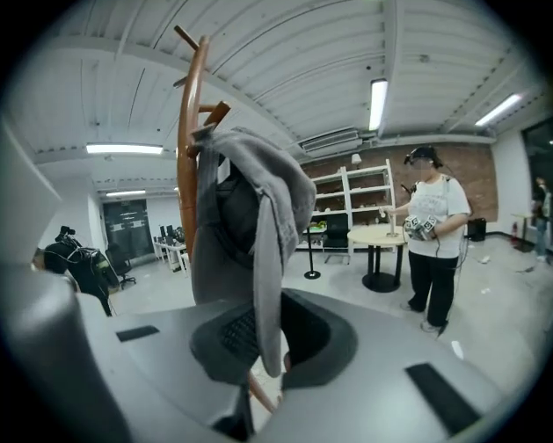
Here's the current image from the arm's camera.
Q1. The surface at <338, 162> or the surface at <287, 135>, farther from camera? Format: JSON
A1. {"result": "surface at <338, 162>"}

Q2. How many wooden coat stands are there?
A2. Just one

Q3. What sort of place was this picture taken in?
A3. A large indoor office or lab-like room

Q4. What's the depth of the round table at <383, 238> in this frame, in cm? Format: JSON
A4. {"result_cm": 126}

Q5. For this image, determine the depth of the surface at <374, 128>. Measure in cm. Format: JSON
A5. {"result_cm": 181}

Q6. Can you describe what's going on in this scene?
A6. A grey garment hangs on a wooden coat stand right in front of the camera, with the grey body of a gripper or device along the bottom. Behind it, a person in a white top and dark trousers stands near a table, wearing something on their head and holding a device. The room also has shelves, chairs and other equipment, with bright light fixtures overhead.

